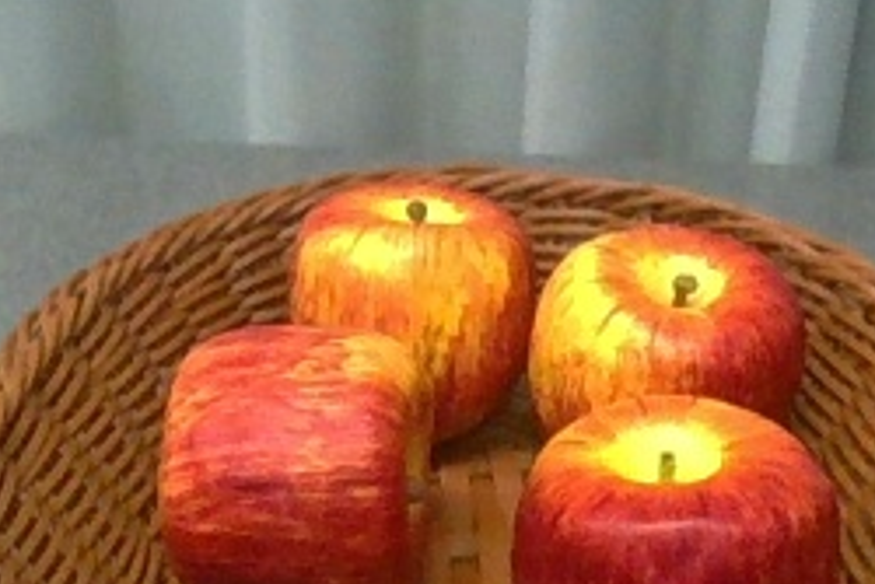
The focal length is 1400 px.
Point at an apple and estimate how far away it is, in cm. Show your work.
Location: (677, 515)
Endpoints: (512, 570), (838, 570)
Span in the image = 838 − 512 = 326 px
Actual span ≈ 6.4 cm
Depth = focal length × actual span / span in the image = 1400 × 6.4 / 326 = 27.5 cm
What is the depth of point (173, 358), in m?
0.39
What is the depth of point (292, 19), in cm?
64.7
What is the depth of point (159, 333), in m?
0.39
